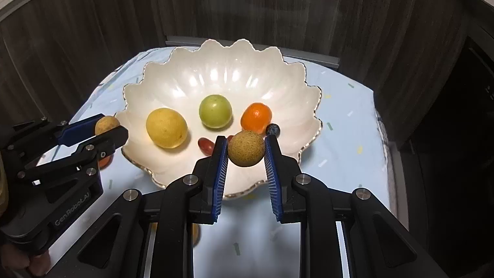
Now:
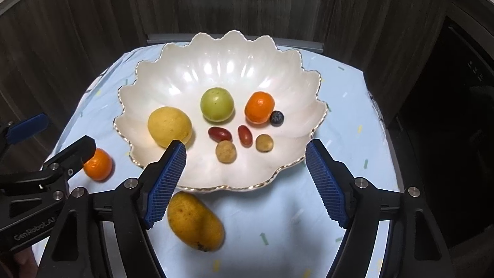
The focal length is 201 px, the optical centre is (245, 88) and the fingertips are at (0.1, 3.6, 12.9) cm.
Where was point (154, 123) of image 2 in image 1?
[151, 122]
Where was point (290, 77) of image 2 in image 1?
[292, 91]
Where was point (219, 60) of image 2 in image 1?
[227, 68]
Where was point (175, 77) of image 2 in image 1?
[181, 80]
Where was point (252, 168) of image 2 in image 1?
[238, 177]
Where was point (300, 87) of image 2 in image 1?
[300, 102]
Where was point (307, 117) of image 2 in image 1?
[302, 133]
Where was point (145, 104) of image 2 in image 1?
[148, 102]
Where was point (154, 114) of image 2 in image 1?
[153, 113]
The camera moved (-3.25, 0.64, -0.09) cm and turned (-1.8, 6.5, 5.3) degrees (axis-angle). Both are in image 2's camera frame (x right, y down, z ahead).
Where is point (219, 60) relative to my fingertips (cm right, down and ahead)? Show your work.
In image 1: (227, 68)
Lens distortion: small
Without the rotation = (227, 68) rotated by (1.8, -6.5, -5.3) degrees = (201, 64)
Parallax in x = 201 - 219 = -18 px
Pixels from centre = 201 - 245 = -44 px
Depth = (focal length · move right - pixels from centre · move ahead) / parallax = (201 · (-3.25) - (-44) · (-0.09)) / (-18) = (-653.25 - 3.96) / (-18) = -657.21 / (-18) = 36.5 cm
Right of the camera = (x - centre x) · depth / focal length = (219 - 245) · 36.5 / 201 = -4.7 cm
Down from the camera = (y - centre y) · depth / focal length = (60 - 88) · 36.5 / 201 = -5.1 cm
From the fingertips = (right, down, depth) - fingertips = (-4.7, -5.1, 36.5) - (0.1, 3.6, 12.9) = (-4.8, -8.7, 23.6) cm
If I closed now, would that point be between the fingertips? no
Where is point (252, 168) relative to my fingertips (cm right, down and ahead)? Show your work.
In image 1: (238, 177)
Lens distortion: small
Without the rotation = (238, 177) rotated by (1.8, -6.5, -5.3) degrees = (223, 172)
Parallax in x = 223 - 252 = -29 px
Pixels from centre = 223 - 245 = -22 px
Depth = (focal length · move right - pixels from centre · move ahead) / parallax = (201 · (-3.25) - (-22) · (-0.09)) / (-29) = (-653.25 - 1.98) / (-29) = -655.23 / (-29) = 22.6 cm
Right of the camera ≈ 0.9 cm
Down from the camera ≈ 9.5 cm
From the fingertips = (right, down, depth) - fingertips = (0.9, 9.5, 22.6) - (0.1, 3.6, 12.9) = (0.8, 5.9, 9.7) cm
If I closed now, would that point be between the fingertips? no
